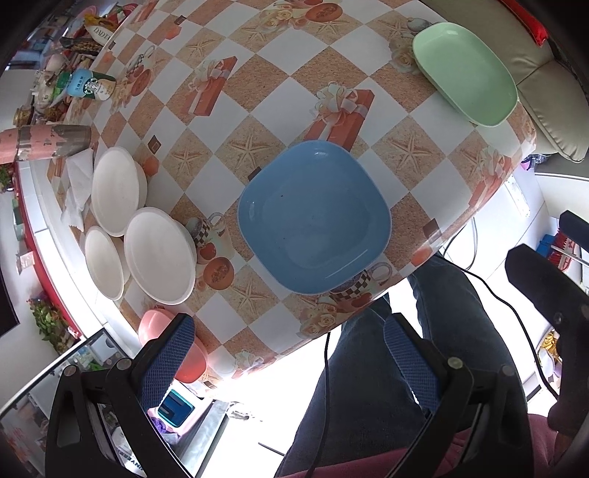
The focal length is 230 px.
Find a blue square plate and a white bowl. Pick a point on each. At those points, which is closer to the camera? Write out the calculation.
Blue square plate: pixel (313, 218), depth ≈ 22.1 cm
White bowl: pixel (160, 254), depth ≈ 27.2 cm
Comparison: 22.1 < 27.2
Closer: blue square plate
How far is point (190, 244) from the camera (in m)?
0.246
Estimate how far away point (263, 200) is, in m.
0.227
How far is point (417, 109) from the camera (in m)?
0.172
